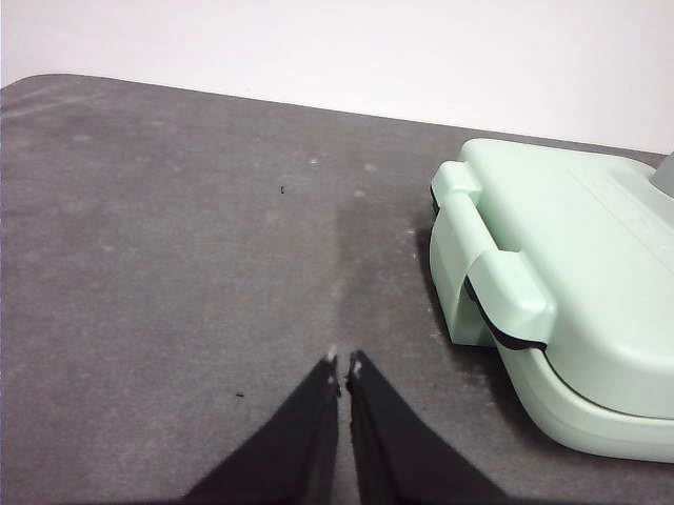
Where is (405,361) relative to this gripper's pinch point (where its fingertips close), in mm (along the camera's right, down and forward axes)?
(36, 37, 169)

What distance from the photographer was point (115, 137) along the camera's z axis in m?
0.502

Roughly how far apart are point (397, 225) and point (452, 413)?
204 millimetres

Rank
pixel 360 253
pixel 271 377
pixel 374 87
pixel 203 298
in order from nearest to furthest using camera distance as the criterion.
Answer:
pixel 271 377
pixel 203 298
pixel 360 253
pixel 374 87

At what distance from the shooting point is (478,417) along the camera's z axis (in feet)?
0.869

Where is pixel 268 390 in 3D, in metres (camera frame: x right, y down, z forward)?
(-0.042, 0.075, 0.258)

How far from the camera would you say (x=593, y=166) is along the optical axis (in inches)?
14.64

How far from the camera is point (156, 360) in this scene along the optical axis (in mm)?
264

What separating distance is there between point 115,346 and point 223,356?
0.059m

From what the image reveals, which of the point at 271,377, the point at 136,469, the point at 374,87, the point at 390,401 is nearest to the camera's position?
the point at 390,401

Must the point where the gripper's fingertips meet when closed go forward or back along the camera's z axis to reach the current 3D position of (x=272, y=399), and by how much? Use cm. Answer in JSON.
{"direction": "forward", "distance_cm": 13.1}

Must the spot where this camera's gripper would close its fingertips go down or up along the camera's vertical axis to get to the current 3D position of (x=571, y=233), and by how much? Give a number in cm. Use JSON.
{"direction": "up", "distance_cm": 4.1}

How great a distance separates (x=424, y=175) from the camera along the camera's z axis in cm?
53.9

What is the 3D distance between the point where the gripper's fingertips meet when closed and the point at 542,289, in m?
0.145

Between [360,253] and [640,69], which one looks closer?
[360,253]

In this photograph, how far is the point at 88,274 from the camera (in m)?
0.315

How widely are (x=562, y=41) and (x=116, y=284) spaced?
648 millimetres

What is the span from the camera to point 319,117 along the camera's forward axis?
65.6cm

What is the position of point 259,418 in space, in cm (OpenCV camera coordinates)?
(-4.3, 8.4, 24.4)

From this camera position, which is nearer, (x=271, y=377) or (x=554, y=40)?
(x=271, y=377)

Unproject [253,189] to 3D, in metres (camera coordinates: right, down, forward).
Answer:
(-0.086, -0.059, 0.449)

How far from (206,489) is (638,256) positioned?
261 millimetres

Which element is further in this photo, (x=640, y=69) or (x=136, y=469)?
(x=640, y=69)

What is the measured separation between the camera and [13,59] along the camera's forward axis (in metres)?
0.638

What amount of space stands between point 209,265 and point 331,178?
0.196 metres

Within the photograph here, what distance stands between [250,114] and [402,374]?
0.456 m

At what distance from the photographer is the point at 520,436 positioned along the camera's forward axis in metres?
0.258
